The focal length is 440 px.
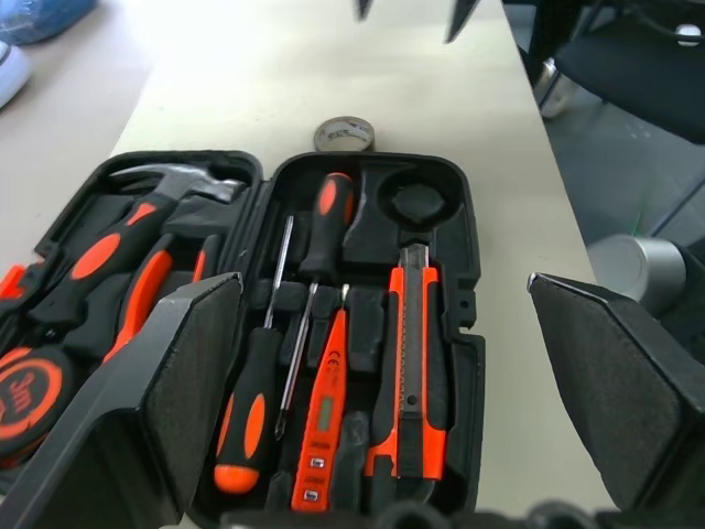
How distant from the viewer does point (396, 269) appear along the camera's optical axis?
0.884 ft

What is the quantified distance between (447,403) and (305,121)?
280 millimetres

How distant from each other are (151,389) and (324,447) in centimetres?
16.6

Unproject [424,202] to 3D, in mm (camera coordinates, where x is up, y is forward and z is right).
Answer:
(47, 303, 49)

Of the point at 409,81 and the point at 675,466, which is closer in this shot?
the point at 675,466

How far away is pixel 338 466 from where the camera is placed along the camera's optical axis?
20.5cm

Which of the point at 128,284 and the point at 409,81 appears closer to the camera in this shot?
the point at 128,284

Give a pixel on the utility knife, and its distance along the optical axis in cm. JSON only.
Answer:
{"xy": [413, 365], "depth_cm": 23.1}

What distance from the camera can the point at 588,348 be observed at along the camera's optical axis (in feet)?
0.26

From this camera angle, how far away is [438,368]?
0.23 meters

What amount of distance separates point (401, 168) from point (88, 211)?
0.23 metres

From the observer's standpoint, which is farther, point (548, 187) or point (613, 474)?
point (548, 187)

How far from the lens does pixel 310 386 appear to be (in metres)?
0.24

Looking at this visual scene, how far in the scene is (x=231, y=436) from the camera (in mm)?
214

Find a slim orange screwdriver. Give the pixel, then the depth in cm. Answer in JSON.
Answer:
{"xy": [322, 409], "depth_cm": 22.1}

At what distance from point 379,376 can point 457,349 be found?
4.4 cm

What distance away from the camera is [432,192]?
0.31m

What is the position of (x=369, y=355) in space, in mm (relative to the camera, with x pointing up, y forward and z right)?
(-47, 237, 8)

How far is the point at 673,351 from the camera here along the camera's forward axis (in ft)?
0.22
